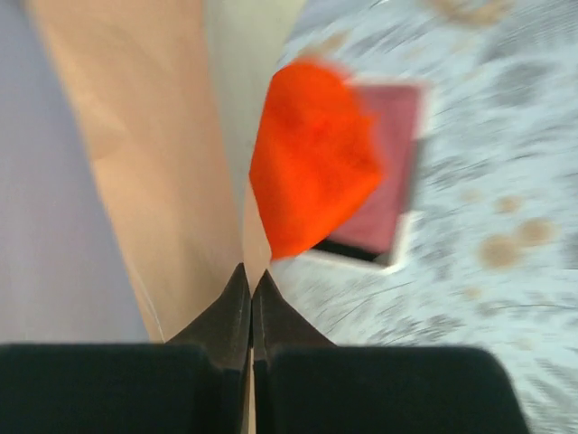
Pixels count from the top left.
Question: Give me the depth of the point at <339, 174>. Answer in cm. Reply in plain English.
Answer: Approximately 38.5 centimetres.

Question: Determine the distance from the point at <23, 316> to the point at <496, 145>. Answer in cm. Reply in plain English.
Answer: Best guess: 52.2 centimetres.

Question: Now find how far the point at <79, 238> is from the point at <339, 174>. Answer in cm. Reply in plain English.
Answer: They're about 29.3 centimetres apart.

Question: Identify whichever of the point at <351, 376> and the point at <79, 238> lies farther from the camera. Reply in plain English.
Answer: The point at <79, 238>, it's more distant.

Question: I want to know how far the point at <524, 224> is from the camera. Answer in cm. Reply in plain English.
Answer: About 43.5 centimetres from the camera.

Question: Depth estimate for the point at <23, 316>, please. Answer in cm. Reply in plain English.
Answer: It's roughly 32.9 centimetres from the lens.

